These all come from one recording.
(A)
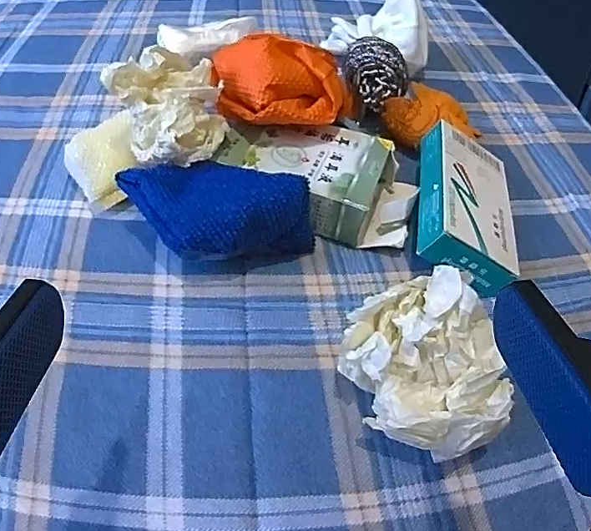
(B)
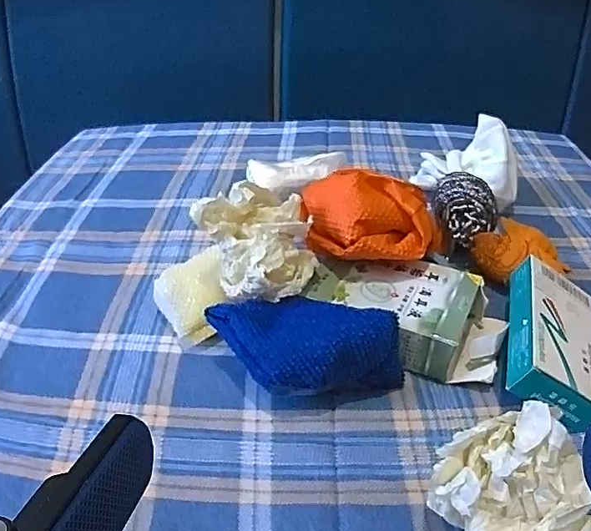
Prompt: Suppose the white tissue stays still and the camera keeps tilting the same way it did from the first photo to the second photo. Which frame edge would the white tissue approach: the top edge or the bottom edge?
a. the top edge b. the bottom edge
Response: b

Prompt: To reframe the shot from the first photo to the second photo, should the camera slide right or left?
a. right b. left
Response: b

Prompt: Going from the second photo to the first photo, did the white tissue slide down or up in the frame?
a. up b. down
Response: a

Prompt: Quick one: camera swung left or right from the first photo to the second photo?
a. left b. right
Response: a

